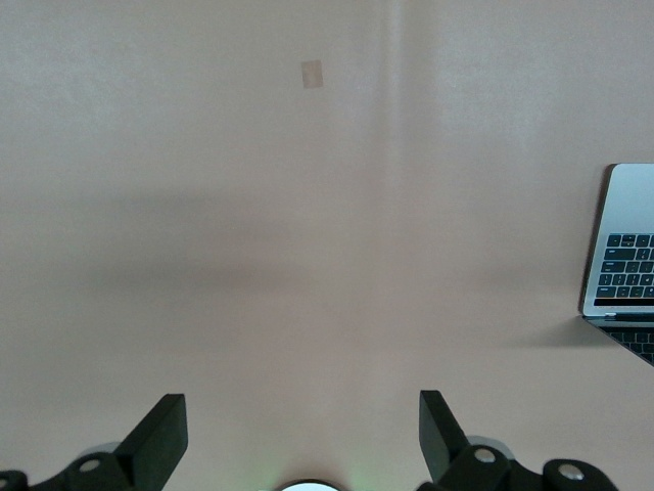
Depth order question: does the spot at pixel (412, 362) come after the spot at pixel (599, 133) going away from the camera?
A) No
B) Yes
B
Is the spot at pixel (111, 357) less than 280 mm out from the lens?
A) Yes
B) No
B
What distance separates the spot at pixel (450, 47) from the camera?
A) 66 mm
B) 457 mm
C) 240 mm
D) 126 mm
B
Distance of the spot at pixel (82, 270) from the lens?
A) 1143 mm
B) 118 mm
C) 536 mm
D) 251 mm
C
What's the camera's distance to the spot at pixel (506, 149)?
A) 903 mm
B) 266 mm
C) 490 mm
C
